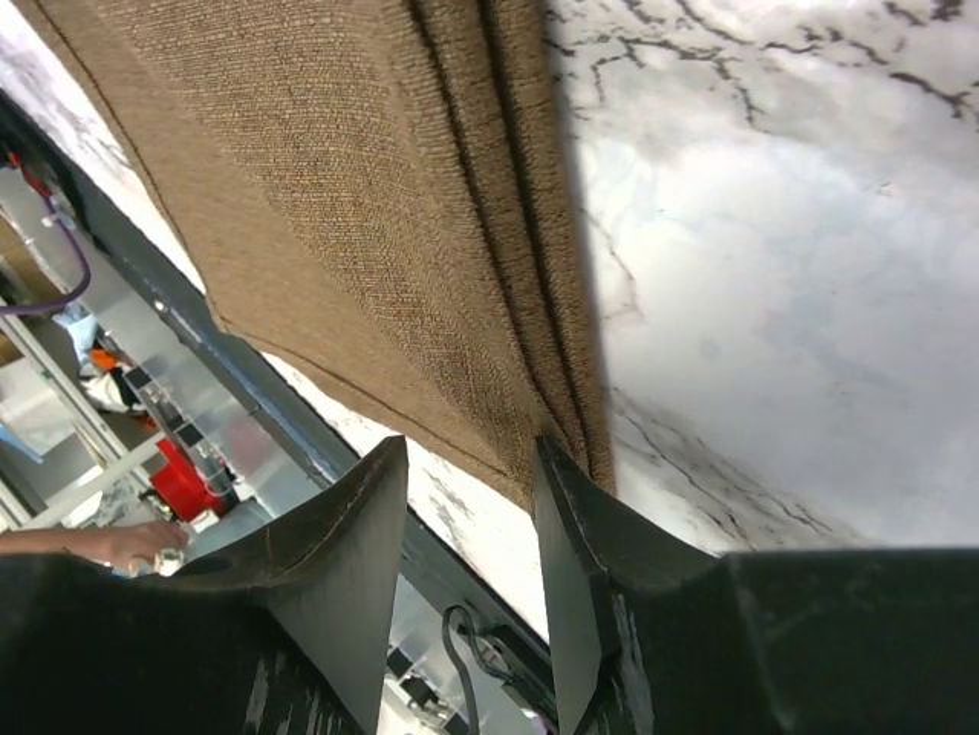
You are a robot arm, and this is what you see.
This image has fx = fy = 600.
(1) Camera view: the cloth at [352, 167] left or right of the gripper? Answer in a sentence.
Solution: That's left.
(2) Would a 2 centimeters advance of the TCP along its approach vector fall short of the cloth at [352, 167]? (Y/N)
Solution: Y
